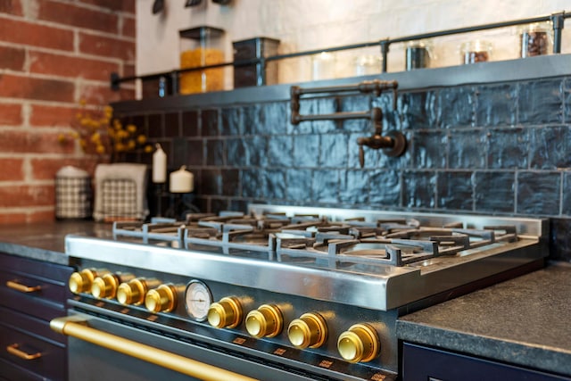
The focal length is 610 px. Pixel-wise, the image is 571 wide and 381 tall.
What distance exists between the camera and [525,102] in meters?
1.62

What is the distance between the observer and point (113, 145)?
9.29ft

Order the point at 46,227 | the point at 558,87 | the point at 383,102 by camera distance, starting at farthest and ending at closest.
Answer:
the point at 46,227 → the point at 383,102 → the point at 558,87

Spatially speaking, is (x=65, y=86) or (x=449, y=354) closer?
(x=449, y=354)

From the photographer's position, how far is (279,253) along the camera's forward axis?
128 centimetres

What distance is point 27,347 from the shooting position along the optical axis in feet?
6.17

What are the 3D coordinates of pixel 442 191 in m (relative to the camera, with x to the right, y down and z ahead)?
(0.46, 0.00, 1.78)

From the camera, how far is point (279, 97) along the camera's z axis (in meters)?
2.16

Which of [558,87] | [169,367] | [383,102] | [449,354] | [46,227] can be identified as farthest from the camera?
[46,227]

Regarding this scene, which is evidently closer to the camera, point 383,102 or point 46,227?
point 383,102

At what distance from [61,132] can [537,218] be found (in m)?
1.98

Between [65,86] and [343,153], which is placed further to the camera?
[65,86]

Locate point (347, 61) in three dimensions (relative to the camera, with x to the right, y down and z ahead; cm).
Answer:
(21, -45, 210)

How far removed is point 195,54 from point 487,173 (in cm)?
131

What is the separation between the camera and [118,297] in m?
1.47

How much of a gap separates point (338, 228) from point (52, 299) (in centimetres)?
88

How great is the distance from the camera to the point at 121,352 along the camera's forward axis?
147cm

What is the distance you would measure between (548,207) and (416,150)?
0.41 m

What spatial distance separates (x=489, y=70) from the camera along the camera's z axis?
1.66 meters

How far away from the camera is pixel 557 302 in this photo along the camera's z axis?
43.4 inches

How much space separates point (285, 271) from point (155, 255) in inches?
16.0

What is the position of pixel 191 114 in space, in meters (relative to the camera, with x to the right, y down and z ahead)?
(-0.39, -0.31, 2.50)

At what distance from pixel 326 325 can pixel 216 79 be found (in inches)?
61.7
